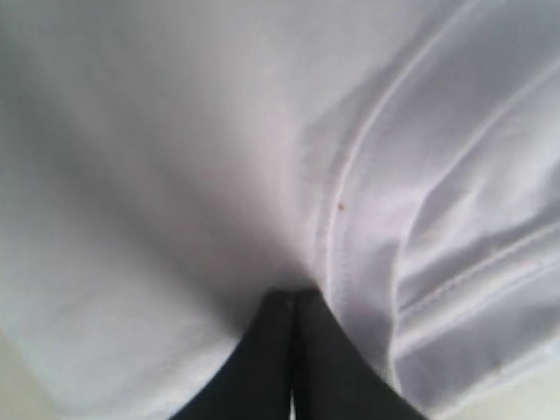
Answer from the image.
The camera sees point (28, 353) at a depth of 126 millimeters.
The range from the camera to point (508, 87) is 89 millimeters.
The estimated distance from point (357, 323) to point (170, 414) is 55 millimeters.
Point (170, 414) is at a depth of 131 millimeters.
